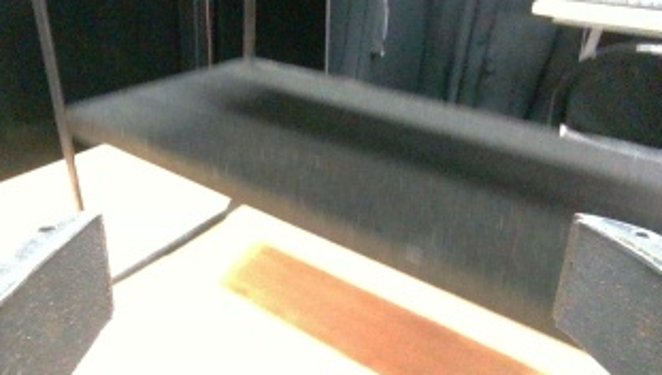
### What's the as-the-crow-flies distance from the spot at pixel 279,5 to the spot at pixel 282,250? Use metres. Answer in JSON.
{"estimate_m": 1.051}

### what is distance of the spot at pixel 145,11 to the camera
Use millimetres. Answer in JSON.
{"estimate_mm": 1156}

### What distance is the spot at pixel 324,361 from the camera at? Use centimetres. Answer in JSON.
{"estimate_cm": 30.5}

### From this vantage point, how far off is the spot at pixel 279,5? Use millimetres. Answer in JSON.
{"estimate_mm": 1284}

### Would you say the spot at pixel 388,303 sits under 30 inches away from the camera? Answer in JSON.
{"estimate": true}

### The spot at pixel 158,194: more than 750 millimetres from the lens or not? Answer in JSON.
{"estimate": false}

